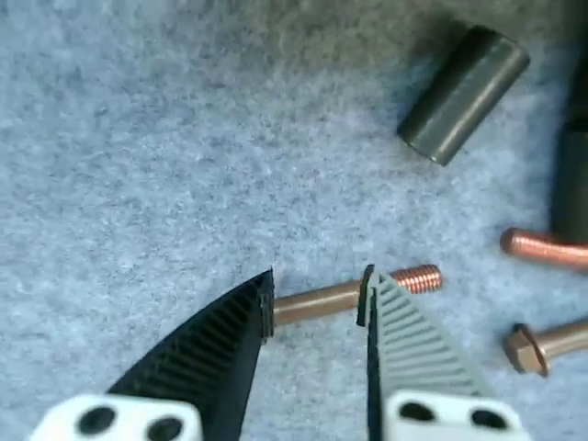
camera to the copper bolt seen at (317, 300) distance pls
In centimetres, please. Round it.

Approximately 15 centimetres.

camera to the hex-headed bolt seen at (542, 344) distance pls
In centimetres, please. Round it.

Approximately 15 centimetres.

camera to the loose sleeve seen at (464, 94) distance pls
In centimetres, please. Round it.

Approximately 11 centimetres.

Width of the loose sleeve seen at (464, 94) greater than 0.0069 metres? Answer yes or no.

Yes.

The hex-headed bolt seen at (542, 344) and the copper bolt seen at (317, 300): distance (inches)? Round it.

Approximately 3 inches.

